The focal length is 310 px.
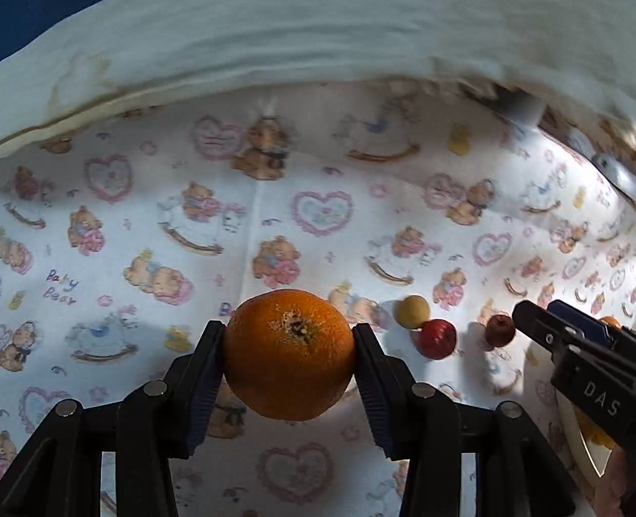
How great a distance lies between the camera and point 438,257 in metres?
0.208

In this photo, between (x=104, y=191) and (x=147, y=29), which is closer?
(x=147, y=29)

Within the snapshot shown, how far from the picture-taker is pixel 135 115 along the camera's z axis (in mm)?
132

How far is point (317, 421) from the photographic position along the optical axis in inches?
5.71

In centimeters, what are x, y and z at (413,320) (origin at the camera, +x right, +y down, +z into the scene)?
(6.2, 4.0, 19.5)

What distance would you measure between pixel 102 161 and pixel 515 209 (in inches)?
10.47

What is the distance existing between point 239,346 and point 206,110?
4.48 inches

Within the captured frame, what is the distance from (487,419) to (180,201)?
17.9cm

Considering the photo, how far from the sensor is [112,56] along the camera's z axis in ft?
0.214

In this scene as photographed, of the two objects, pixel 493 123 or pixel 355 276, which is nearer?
pixel 493 123

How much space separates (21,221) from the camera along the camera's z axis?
14.5 centimetres

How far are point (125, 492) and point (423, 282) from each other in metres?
0.214

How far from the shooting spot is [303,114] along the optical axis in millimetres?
140

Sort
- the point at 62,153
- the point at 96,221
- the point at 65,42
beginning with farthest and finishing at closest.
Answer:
the point at 96,221
the point at 62,153
the point at 65,42

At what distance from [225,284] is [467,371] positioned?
0.173 meters

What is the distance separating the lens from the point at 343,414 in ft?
0.496

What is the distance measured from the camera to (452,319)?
0.723 ft

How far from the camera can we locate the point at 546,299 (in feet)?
0.823

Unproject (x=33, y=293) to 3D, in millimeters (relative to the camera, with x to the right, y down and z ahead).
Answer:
(-190, 26, 146)

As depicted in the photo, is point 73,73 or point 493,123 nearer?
point 73,73

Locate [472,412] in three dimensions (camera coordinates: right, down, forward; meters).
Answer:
(0.045, 0.043, 0.073)

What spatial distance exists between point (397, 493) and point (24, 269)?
0.279 m

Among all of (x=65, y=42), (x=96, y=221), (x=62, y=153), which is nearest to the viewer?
(x=65, y=42)
